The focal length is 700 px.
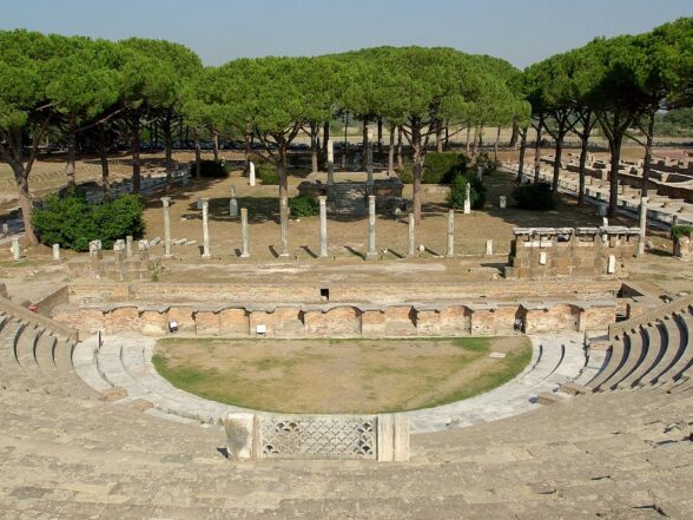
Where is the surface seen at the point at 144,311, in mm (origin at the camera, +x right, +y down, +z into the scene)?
(-5822, 1493, 20249)

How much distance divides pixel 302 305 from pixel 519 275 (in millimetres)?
7563

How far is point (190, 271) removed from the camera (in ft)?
81.6

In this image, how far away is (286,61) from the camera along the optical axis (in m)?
33.1

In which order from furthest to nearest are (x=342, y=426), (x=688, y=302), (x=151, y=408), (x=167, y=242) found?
1. (x=167, y=242)
2. (x=688, y=302)
3. (x=151, y=408)
4. (x=342, y=426)

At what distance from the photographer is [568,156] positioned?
226 ft

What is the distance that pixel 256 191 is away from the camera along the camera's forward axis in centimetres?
4756

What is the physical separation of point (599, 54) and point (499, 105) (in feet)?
26.0

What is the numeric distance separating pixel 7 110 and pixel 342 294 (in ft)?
53.7

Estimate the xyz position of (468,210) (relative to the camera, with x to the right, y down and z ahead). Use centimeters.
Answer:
(668, -271, 3837)

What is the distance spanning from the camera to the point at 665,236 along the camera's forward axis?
31.1m

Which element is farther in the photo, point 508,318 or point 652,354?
point 508,318

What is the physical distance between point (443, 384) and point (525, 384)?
1913 mm

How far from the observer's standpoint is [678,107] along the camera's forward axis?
29.7m

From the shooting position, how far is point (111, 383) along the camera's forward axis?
55.2ft

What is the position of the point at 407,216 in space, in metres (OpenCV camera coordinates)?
(3.27, -2.35, 37.76)

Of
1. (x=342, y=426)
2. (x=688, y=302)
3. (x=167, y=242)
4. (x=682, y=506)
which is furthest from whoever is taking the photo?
(x=167, y=242)

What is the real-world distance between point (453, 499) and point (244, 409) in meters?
7.97

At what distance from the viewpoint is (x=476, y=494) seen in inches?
319

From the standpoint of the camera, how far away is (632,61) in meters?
30.6

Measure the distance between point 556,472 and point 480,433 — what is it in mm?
3503

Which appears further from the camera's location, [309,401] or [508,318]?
[508,318]

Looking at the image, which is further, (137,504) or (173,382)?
(173,382)
